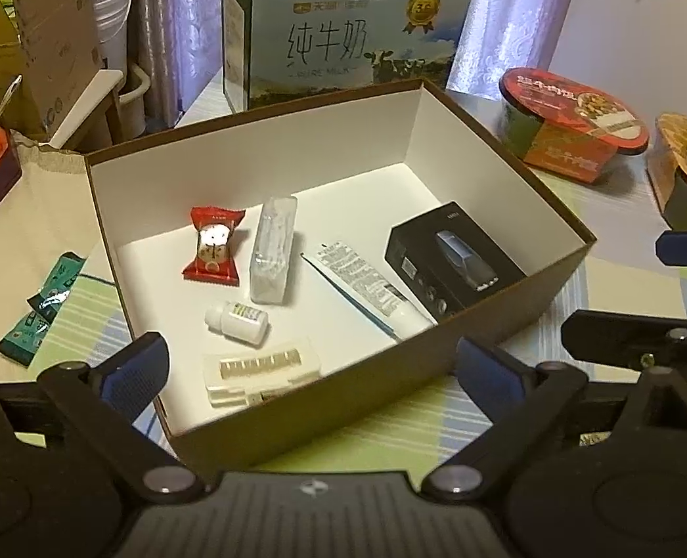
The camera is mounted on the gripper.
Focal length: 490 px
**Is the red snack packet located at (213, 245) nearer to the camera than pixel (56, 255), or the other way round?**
The red snack packet located at (213, 245).

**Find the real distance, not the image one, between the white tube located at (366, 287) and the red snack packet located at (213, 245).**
14 centimeters.

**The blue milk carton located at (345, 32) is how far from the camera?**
47 centimeters.

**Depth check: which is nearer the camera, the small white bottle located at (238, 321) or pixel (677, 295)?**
The small white bottle located at (238, 321).

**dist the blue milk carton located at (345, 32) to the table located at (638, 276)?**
43 centimeters.

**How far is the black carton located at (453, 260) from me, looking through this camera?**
42 centimeters.

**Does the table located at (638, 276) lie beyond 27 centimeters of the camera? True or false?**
True.

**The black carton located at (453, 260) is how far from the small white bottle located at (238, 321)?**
19 centimeters.

